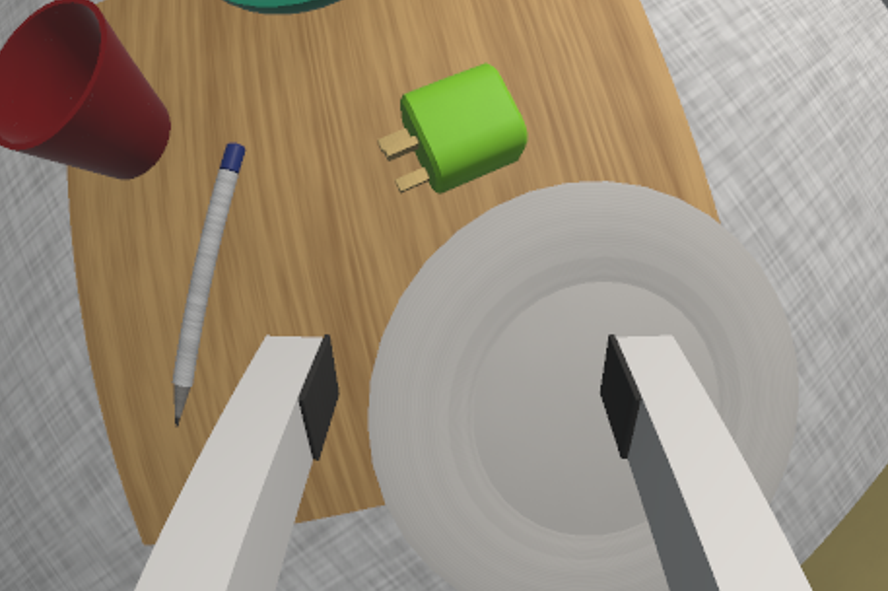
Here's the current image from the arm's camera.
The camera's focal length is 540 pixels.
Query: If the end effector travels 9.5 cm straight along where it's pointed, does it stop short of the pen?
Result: yep
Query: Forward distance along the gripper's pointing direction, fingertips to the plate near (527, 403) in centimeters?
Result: 10.4 cm
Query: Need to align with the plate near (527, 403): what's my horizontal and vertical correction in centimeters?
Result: 2.6 cm to the right and 9.6 cm down
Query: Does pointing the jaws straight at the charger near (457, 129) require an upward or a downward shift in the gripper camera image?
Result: up
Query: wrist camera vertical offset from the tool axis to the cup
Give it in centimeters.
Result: 7.3 cm up
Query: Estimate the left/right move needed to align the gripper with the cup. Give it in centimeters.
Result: 20.8 cm to the left
